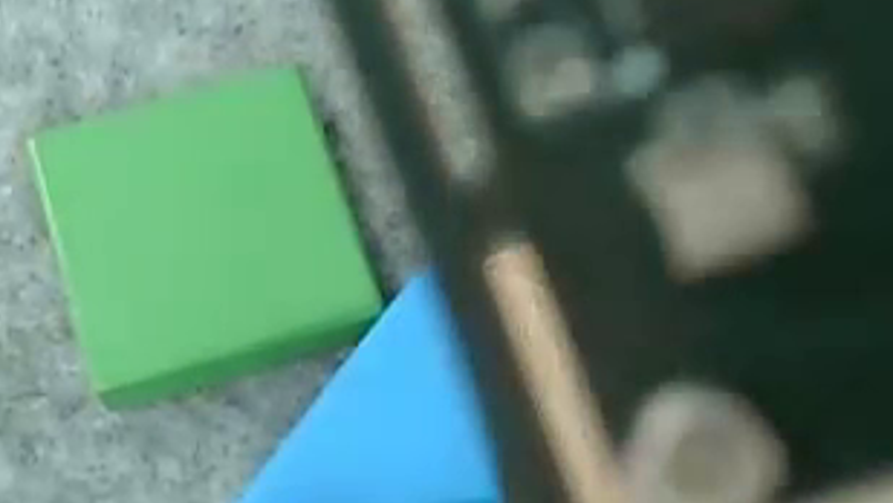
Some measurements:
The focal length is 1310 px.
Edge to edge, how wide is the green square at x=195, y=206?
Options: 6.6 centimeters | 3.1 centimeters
3.1 centimeters
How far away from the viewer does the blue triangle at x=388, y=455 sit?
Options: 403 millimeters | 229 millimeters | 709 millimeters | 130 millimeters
130 millimeters
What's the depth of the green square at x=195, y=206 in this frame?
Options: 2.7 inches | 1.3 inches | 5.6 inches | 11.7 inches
5.6 inches
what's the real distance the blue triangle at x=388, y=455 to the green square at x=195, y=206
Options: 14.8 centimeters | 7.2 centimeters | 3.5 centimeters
3.5 centimeters
